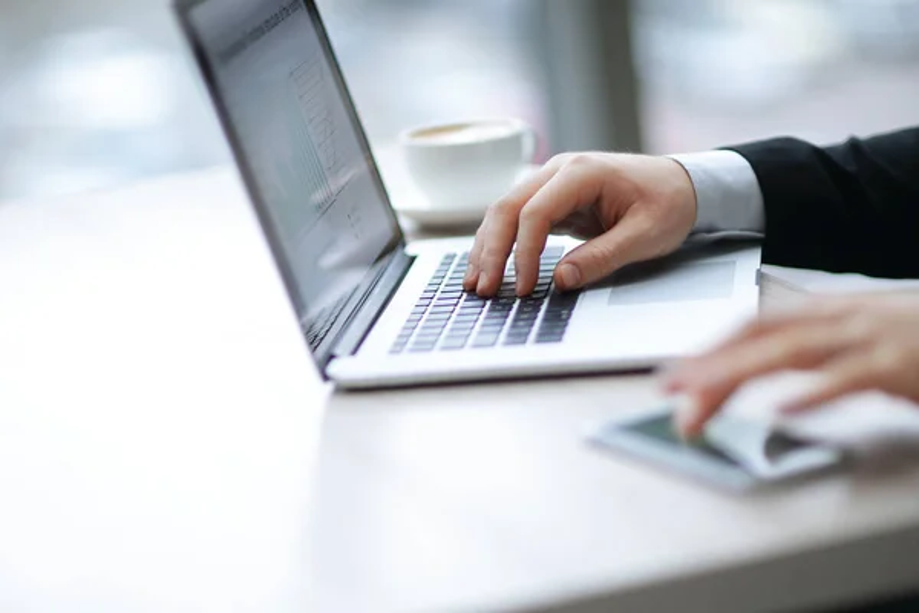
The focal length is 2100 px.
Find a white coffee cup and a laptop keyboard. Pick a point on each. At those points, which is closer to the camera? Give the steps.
White coffee cup: at (467, 160), depth ≈ 159.2 cm
Laptop keyboard: at (486, 314), depth ≈ 130.5 cm
Comparison: 130.5 < 159.2
Closer to the camera: laptop keyboard
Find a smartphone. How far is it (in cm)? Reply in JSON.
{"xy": [720, 451], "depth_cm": 107.1}
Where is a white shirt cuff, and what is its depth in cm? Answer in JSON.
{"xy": [725, 192], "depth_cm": 140.0}
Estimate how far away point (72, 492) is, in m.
1.170
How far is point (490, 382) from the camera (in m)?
1.212
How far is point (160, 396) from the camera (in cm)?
128.5
